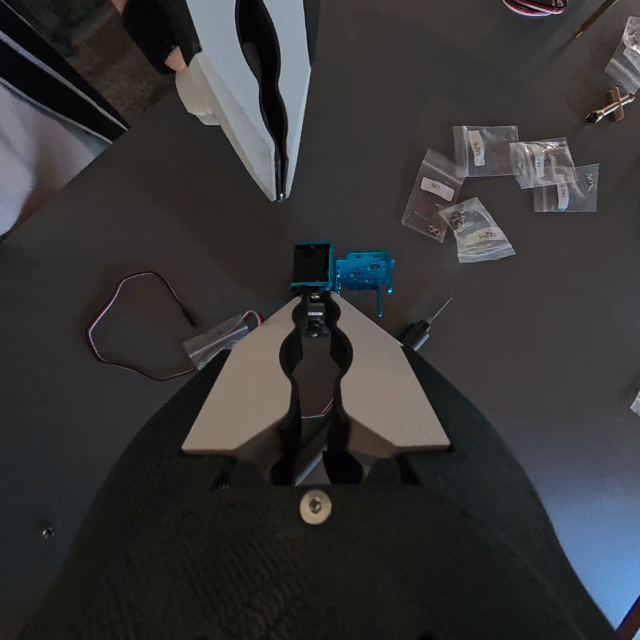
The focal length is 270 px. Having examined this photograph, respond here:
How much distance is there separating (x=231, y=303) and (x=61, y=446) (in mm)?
149

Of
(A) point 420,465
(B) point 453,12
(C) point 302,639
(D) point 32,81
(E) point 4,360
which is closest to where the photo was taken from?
(C) point 302,639

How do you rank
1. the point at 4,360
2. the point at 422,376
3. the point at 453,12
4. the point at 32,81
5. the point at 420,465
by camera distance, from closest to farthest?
the point at 420,465, the point at 422,376, the point at 4,360, the point at 32,81, the point at 453,12

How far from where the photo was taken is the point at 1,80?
181mm

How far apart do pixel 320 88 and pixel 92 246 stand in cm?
20.7

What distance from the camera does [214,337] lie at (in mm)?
178

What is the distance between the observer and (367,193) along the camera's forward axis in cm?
21.5

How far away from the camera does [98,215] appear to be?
7.40 inches

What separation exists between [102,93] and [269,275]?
1.60 m

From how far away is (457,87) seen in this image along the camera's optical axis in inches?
8.86

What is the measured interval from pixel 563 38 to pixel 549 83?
0.04 meters

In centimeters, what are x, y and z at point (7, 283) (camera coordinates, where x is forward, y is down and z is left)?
(18.0, -2.5, 20.9)

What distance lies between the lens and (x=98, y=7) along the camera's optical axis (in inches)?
44.83

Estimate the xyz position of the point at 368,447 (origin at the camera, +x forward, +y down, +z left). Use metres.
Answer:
(0.068, 0.032, -0.012)

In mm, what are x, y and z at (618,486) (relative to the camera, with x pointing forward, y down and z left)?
(244, 151, -271)

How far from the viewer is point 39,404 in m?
0.18

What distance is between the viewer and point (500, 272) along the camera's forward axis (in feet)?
0.76

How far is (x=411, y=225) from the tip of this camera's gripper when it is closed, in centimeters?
11.9

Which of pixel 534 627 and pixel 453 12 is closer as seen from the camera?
pixel 534 627

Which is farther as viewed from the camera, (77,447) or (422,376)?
(77,447)

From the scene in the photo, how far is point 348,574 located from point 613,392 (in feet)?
1.09

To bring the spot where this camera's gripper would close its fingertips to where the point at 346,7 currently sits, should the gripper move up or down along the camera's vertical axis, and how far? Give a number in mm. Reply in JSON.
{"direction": "up", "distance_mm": 234}

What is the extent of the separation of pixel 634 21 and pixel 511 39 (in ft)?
0.41

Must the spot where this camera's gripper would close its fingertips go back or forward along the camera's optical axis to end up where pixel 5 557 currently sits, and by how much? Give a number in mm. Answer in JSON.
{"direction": "forward", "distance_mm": 25}

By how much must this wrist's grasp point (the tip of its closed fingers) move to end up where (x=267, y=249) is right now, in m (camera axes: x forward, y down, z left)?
(0.051, -0.041, 0.038)

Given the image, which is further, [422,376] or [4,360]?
[4,360]

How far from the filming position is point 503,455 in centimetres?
6.2
